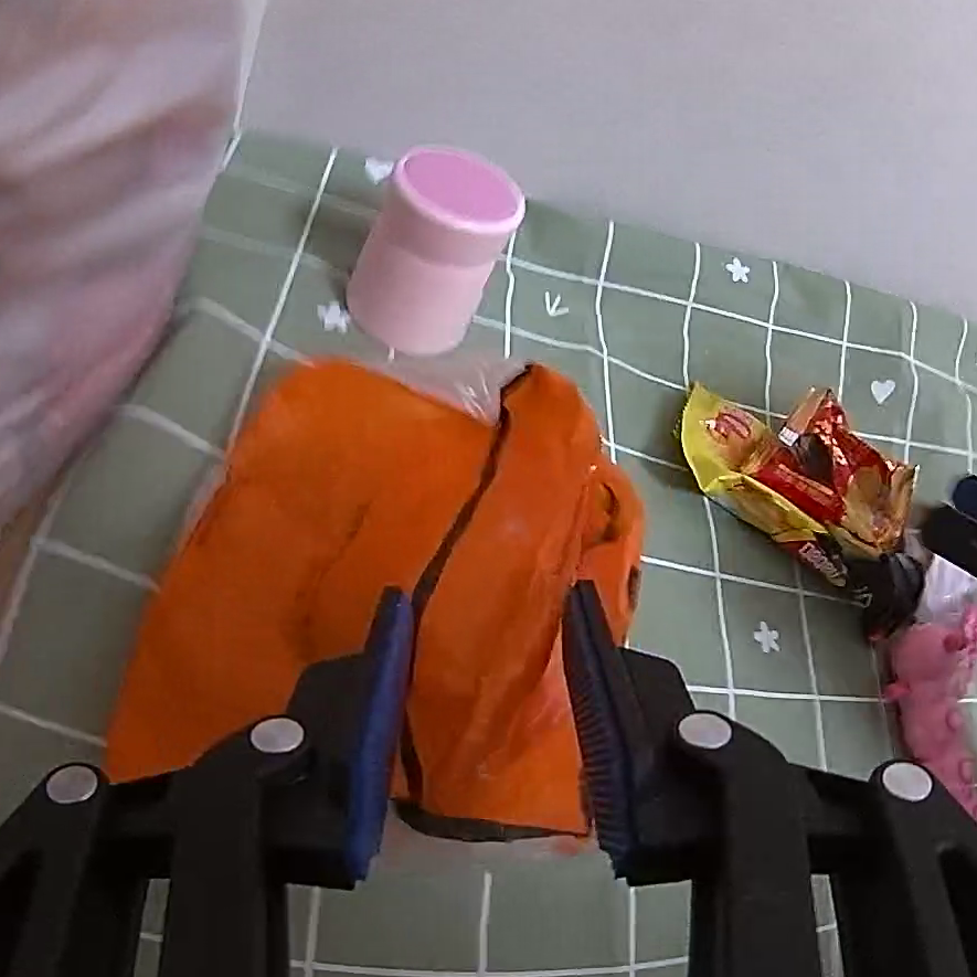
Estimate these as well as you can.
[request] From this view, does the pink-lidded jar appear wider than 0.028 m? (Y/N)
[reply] Y
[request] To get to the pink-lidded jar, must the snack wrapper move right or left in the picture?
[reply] left
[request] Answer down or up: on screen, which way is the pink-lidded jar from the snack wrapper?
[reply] up
